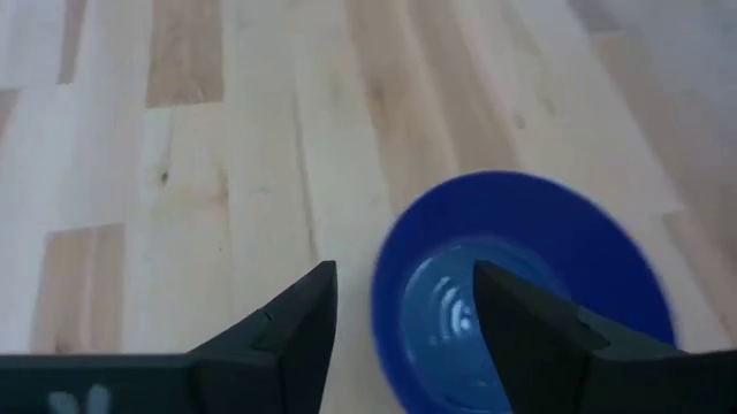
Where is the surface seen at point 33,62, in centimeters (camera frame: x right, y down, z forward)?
(-21.2, -9.3, 23.4)

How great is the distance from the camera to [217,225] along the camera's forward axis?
0.645 ft

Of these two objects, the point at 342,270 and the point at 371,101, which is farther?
the point at 371,101

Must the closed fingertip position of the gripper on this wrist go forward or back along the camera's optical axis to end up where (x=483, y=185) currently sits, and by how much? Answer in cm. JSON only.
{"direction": "forward", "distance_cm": 5.1}

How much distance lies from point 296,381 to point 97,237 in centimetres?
17.6

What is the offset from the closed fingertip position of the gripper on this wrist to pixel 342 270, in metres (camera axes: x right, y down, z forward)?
(-0.024, 0.013, 0.082)

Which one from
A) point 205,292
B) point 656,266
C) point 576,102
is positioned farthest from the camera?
point 576,102

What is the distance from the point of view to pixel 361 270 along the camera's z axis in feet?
0.63

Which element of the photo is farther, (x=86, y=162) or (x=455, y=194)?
(x=86, y=162)

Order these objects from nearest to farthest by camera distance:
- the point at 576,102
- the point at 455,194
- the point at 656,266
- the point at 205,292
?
1. the point at 455,194
2. the point at 205,292
3. the point at 656,266
4. the point at 576,102

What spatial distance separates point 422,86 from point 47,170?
22.4 centimetres

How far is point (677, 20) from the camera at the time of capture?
29.6 cm

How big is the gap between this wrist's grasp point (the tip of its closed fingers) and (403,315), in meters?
0.07

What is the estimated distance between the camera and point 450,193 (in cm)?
16.0

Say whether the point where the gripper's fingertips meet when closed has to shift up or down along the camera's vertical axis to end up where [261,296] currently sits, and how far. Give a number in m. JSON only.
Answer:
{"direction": "down", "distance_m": 0.024}

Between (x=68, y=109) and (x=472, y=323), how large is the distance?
10.22 inches

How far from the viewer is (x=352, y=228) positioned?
201mm

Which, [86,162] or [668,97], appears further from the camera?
[668,97]

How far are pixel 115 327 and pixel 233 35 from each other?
0.20m

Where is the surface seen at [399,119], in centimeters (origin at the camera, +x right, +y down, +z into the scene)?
(1.8, -5.6, 23.5)

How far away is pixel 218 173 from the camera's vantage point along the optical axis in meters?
0.21

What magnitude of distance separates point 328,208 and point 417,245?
59 millimetres

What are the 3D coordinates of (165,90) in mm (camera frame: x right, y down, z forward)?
(-128, -74, 232)

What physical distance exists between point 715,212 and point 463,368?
7.35 inches

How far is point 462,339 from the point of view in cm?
17.5

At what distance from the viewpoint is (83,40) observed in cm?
24.4

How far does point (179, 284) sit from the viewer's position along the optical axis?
0.598 feet
